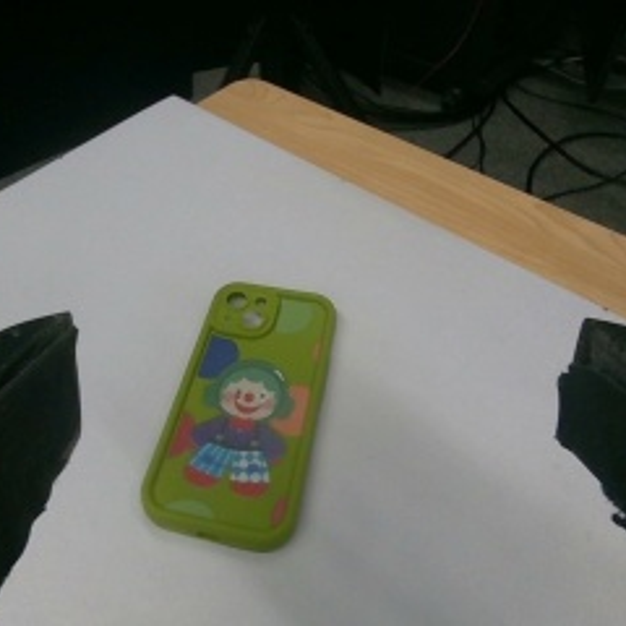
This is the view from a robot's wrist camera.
Q: the soft green rubber phone case how wide
A: Close to 0.075 meters.
